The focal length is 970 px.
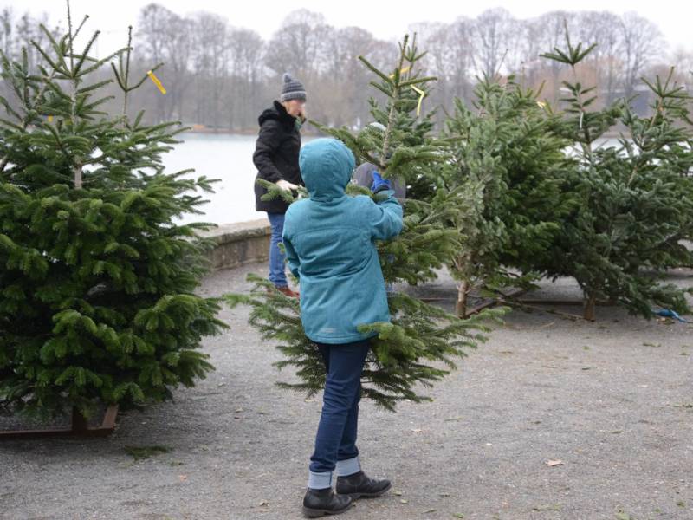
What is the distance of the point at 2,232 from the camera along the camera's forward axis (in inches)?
195

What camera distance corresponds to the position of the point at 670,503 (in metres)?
4.28

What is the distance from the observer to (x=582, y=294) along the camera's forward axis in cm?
1050

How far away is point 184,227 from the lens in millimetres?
5352

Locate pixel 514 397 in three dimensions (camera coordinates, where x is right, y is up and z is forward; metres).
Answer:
(1.09, -0.89, 6.29)

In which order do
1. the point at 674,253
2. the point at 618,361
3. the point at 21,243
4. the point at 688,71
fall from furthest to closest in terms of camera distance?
1. the point at 688,71
2. the point at 674,253
3. the point at 618,361
4. the point at 21,243

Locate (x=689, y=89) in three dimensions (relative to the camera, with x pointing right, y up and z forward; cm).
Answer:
(423, 210, 1195)

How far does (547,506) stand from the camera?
166 inches

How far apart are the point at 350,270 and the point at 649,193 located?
16.8 ft

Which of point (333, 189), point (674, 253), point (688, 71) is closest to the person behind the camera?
point (333, 189)

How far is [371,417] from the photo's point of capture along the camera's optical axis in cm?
579

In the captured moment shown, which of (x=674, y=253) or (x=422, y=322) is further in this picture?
(x=674, y=253)

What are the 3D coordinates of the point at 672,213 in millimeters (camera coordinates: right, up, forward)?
(2865, 407, 8523)

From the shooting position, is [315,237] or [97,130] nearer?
[315,237]

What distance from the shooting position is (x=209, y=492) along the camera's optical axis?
4.41 m

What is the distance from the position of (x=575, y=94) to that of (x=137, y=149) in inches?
193

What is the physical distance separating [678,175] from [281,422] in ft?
17.2

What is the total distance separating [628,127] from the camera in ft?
28.7

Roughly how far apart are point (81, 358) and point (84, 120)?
1312 mm

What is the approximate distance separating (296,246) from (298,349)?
26.8 inches

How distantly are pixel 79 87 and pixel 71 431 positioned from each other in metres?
1.97

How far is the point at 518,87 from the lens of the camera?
9719mm

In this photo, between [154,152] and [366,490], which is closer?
[366,490]
